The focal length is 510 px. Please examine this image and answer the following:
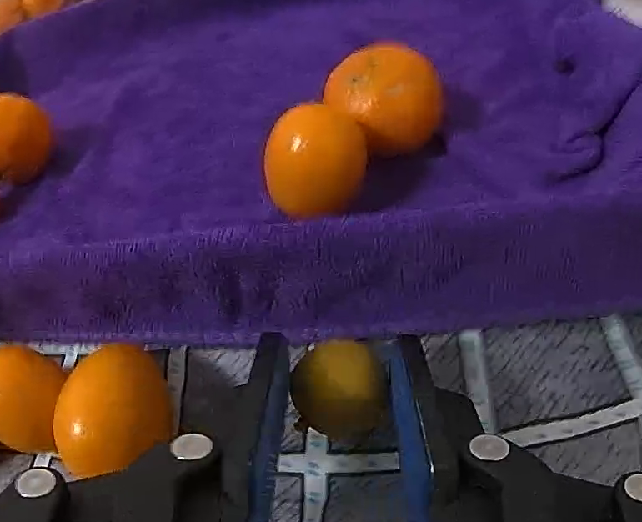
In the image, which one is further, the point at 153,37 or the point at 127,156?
the point at 153,37

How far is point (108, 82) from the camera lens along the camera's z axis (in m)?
0.255

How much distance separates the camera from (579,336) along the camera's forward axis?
0.128m

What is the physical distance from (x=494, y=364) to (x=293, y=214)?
0.074 m

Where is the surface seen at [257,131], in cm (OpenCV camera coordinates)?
(-2.6, -5.2, 20.1)

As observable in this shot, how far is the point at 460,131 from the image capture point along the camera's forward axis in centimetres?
17.8

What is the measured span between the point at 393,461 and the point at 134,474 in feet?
0.223

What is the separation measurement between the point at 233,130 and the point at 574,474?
17.3 centimetres

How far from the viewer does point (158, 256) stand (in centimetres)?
12.7

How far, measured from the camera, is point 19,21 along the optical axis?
1.183 feet

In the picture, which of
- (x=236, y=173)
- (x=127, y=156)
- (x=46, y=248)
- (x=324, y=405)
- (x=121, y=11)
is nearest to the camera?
(x=324, y=405)

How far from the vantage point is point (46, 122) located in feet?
0.669

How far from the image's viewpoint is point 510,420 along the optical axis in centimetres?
11.9

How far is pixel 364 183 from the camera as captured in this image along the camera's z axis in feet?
0.561

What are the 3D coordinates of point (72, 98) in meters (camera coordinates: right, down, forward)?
(-0.140, -0.088, 0.253)

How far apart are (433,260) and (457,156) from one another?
0.209 ft

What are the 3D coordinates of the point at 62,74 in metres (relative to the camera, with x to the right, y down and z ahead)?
(-0.159, -0.111, 0.271)

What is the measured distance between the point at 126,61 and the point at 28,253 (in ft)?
0.575

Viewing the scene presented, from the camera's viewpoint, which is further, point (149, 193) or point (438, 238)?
point (149, 193)

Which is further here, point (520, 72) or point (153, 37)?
point (153, 37)

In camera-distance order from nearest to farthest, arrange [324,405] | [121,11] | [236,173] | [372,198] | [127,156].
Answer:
[324,405]
[372,198]
[236,173]
[127,156]
[121,11]

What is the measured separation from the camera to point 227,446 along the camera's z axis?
0.270 ft
